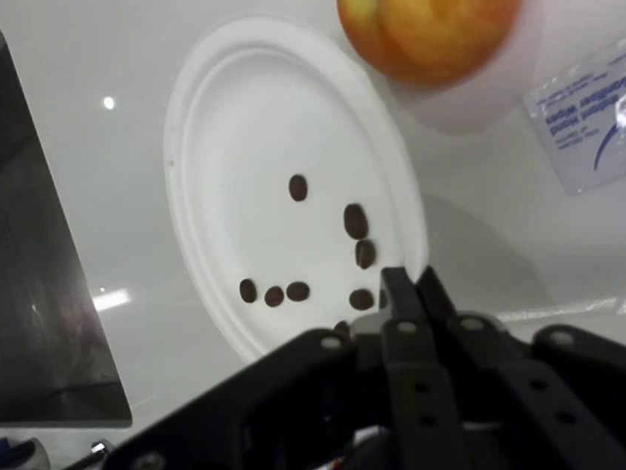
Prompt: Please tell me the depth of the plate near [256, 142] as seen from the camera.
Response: 211 mm

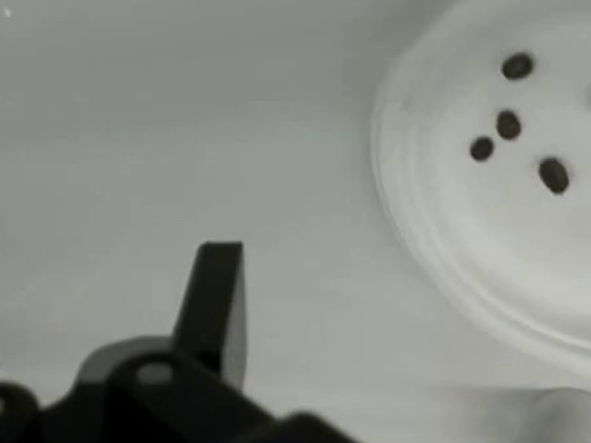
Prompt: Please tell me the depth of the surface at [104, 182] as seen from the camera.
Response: 411 mm

